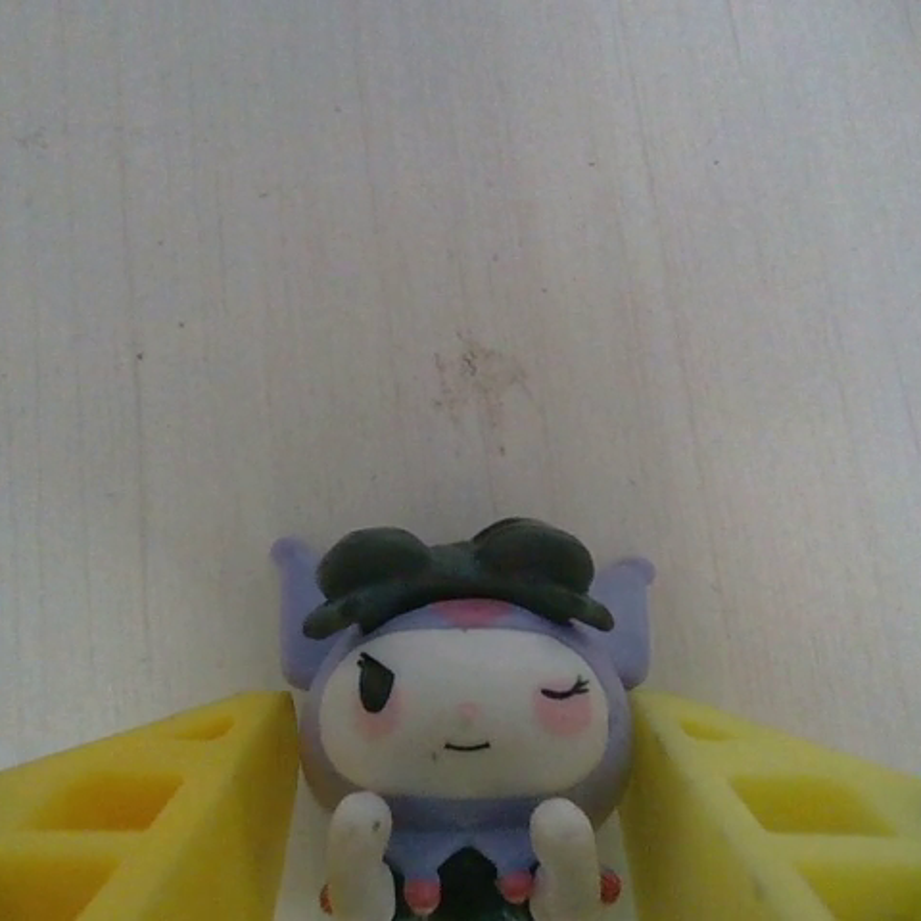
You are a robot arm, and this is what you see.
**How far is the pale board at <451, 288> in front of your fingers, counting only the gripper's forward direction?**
Something like 4.2 centimeters.

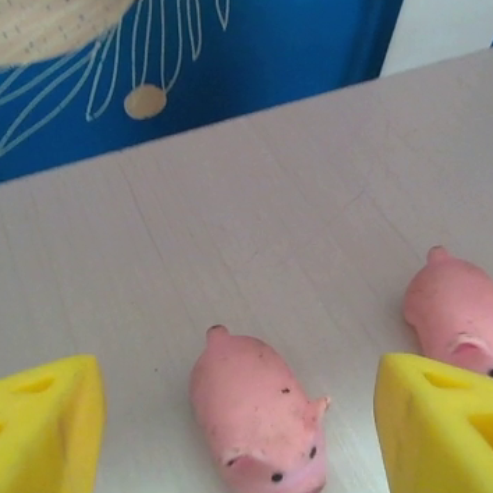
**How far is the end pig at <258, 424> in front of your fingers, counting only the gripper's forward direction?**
Something like 2.8 centimeters.

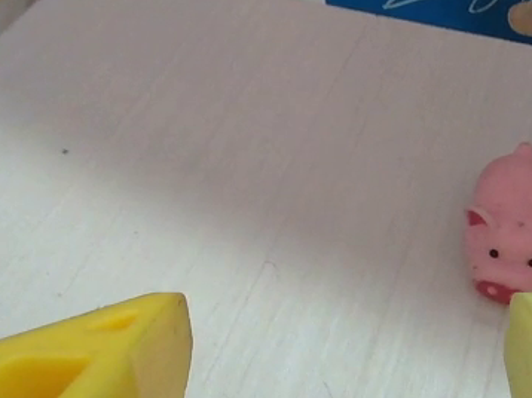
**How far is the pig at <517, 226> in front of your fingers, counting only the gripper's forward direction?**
Something like 7.4 centimeters.

